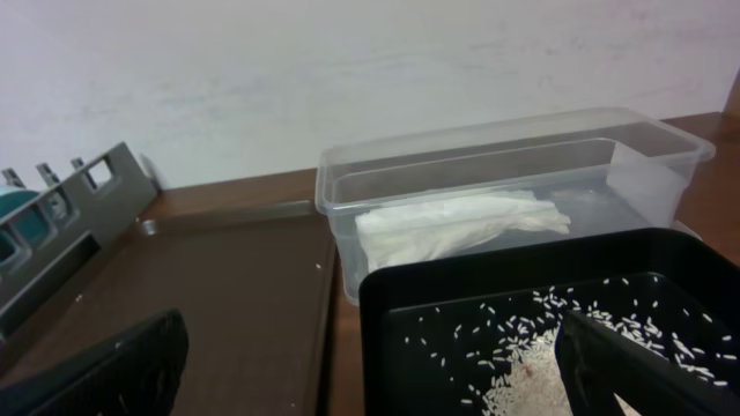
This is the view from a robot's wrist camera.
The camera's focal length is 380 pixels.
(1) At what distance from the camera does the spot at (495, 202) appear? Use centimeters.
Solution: Roughly 35.6 centimeters.
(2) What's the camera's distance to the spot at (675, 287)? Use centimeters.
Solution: Roughly 30.3 centimeters.
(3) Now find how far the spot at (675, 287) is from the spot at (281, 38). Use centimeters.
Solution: Roughly 52.2 centimeters.
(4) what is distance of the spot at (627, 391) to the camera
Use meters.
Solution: Roughly 0.071 meters.
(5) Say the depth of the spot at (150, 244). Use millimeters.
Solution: Roughly 477 millimeters.
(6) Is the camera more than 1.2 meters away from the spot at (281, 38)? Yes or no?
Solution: No.
